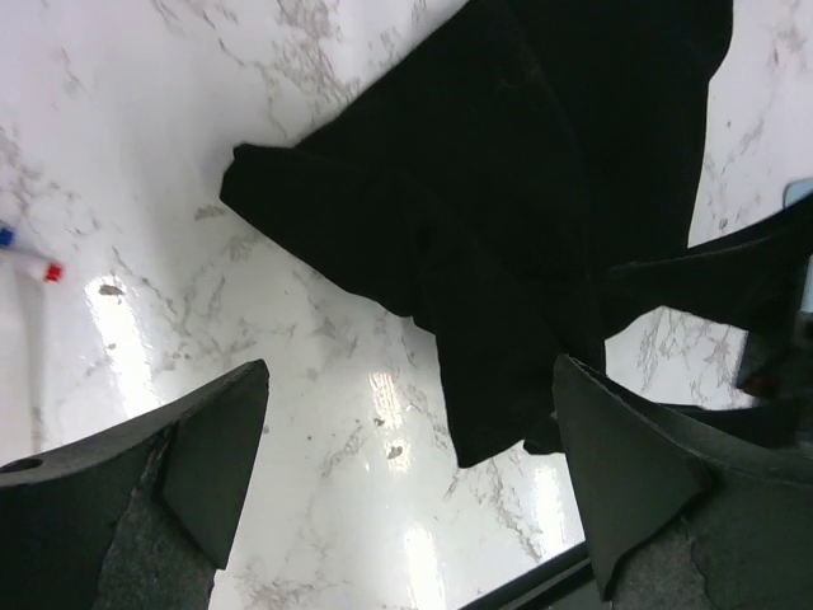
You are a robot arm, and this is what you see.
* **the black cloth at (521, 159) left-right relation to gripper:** right
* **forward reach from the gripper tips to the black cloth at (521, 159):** 0.17 m
